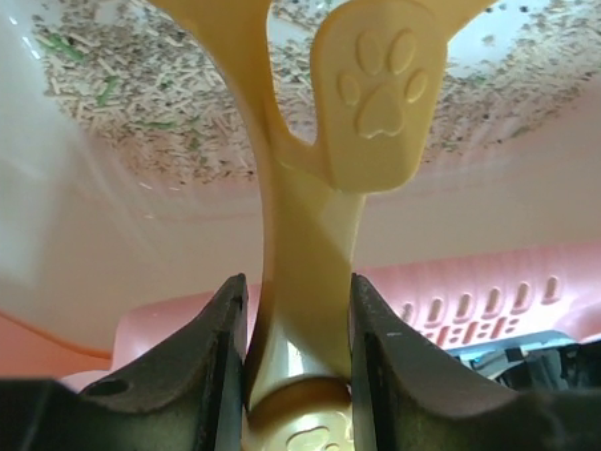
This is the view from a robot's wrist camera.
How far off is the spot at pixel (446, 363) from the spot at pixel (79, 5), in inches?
About 6 inches.
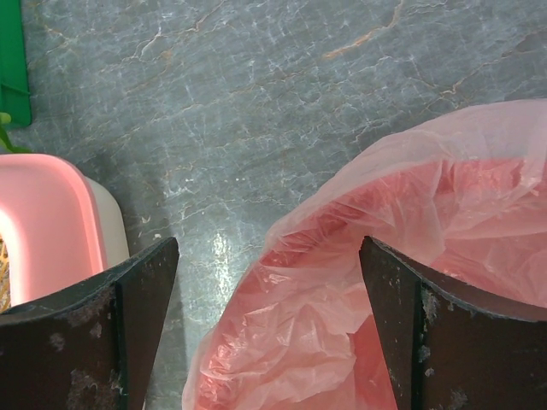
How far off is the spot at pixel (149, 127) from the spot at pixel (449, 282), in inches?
About 15 inches.
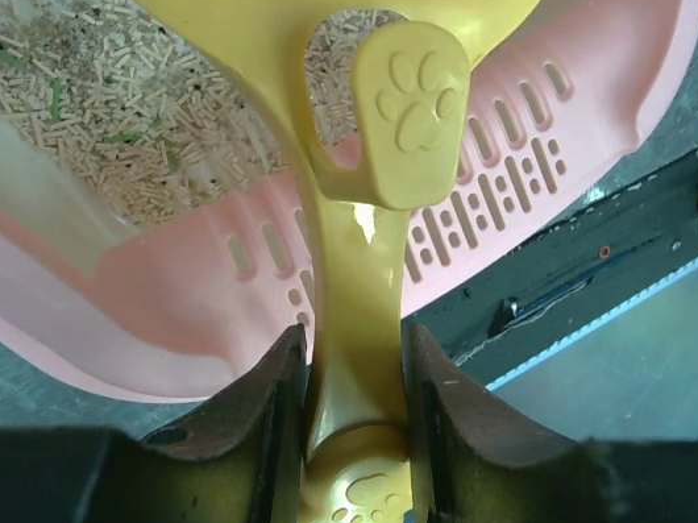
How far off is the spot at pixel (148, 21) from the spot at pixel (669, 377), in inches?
About 23 inches.
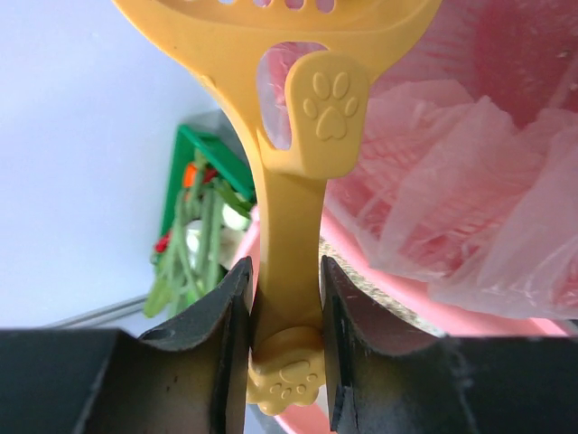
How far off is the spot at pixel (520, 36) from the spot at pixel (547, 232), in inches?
About 9 inches.
